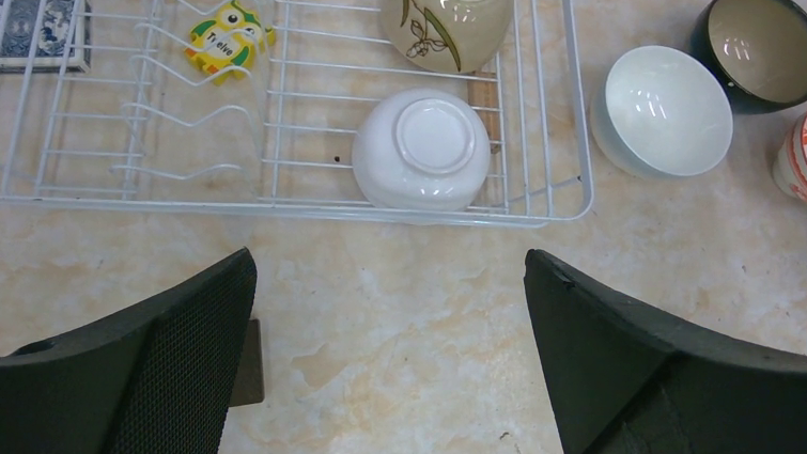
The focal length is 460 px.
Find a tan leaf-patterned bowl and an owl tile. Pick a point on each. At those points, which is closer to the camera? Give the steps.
Tan leaf-patterned bowl: at (446, 5), depth ≈ 35.6 cm
Owl tile: at (229, 40), depth ≈ 39.3 cm
Depths: 35.6 < 39.3
Closer: tan leaf-patterned bowl
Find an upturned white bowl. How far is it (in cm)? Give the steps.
Pixel: (421, 149)
Edges: (353, 145), (489, 152)
Apparent size = √((489 − 353)² + (152 − 145)²) = 136 px
Real size ≈ 10.1 cm
Depth = focal length × real size / apparent size = 460 × 10.1 / 136 = 34.2 cm
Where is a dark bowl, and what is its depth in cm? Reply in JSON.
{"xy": [766, 47], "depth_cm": 45.1}
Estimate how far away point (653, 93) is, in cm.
42.7
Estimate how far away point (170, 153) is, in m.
0.381
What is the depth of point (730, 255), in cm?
43.5
